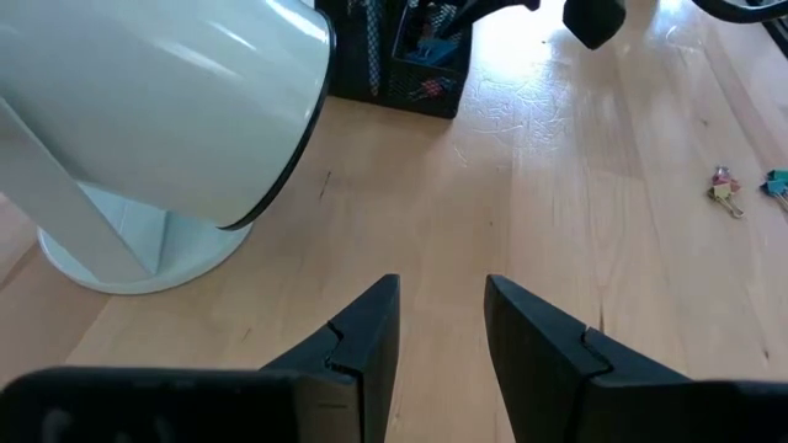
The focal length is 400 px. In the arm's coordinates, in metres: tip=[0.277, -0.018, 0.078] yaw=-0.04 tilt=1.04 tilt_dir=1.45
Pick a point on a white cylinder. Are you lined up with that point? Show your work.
White cylinder: pixel (165, 90)
Going straight down, the gripper lands at: (393, 389)
Error right in the picture ≈ -0.084 m
Error up in the picture ≈ 0.054 m
Picture right, in the arm's axes = (cos(yaw), sin(yaw)) = (cos(-0.04), sin(-0.04)) = (0.999, -0.040)
Picture up, in the arm's axes = (-sin(yaw), cos(yaw)) = (0.040, 0.999)
Move = error right × picture right + error up × picture up = -0.084 × (0.999, -0.040) + 0.054 × (0.040, 0.999) = (-0.082, 0.057) m
Target = tip + move = (0.277, -0.018) + (-0.082, 0.057) = (0.195, 0.039) m
Length of the move = √((-0.082)² + 0.057²) = 0.100 m
Lined up (within 0.02 m)? 0.100 ≥ 0.02, so no
